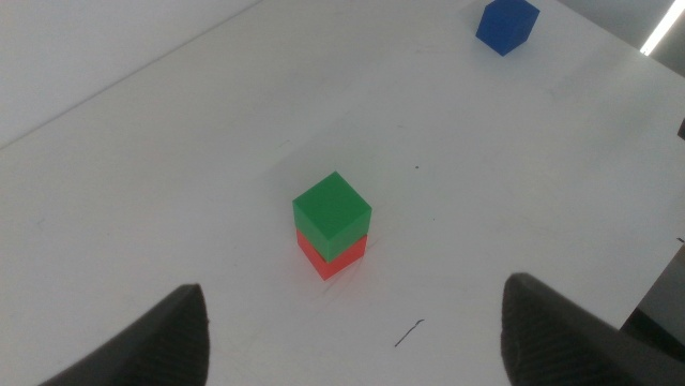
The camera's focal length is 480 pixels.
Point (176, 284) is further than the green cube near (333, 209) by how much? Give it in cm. By about 8 cm.
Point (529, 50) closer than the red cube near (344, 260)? no
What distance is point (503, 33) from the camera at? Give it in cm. Somewhere near 64 cm.
